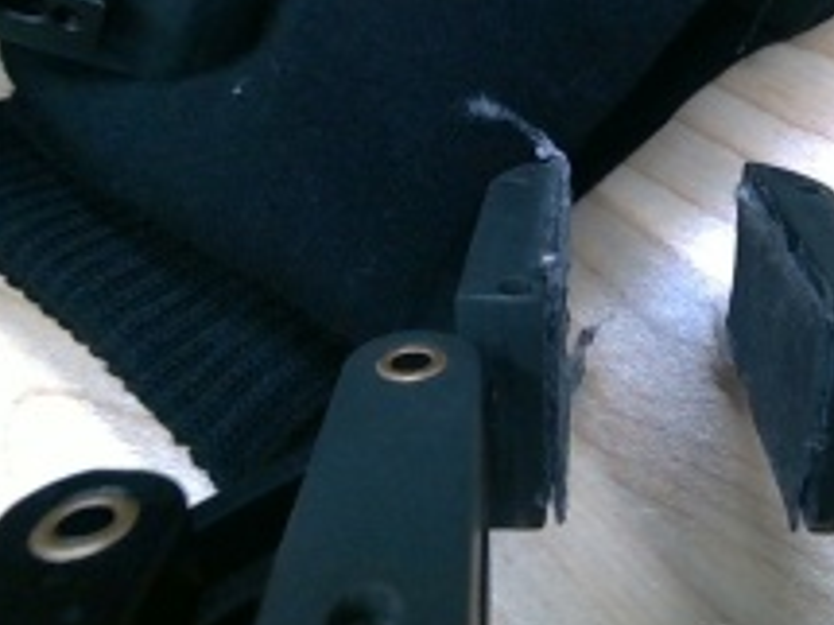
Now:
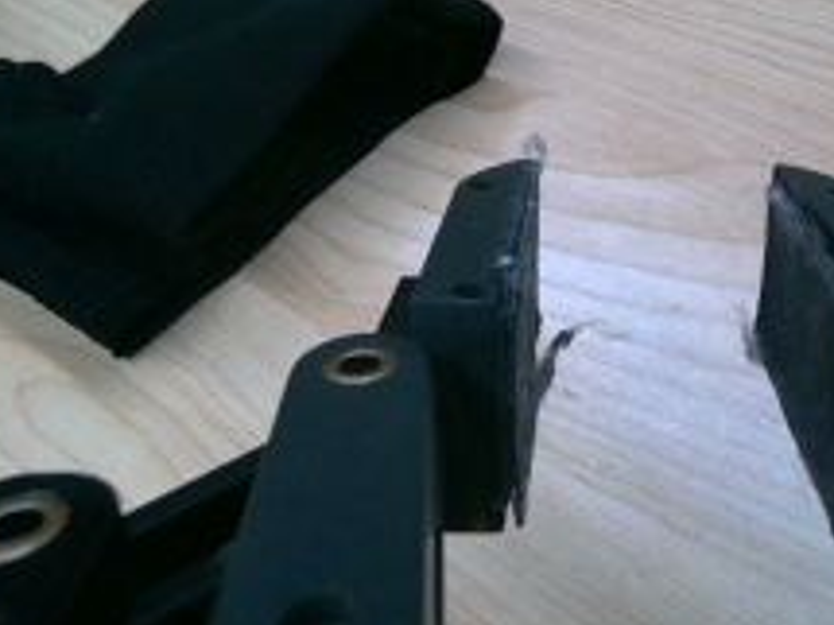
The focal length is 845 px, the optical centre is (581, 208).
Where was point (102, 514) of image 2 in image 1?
on the gripper
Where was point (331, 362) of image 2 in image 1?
on the gripper
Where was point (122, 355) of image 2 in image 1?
hidden
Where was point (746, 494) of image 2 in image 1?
out of view
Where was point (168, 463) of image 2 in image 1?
out of view
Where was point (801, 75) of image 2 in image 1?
out of view
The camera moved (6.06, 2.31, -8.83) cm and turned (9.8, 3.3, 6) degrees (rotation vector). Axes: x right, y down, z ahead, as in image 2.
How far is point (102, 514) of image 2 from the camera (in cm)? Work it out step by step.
Same point in image 1: it moves with the camera, so can't triangulate
Depth ≈ 5.8 cm
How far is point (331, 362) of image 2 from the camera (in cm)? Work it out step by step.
Same point in image 1: it moves with the camera, so can't triangulate
Depth ≈ 7.2 cm
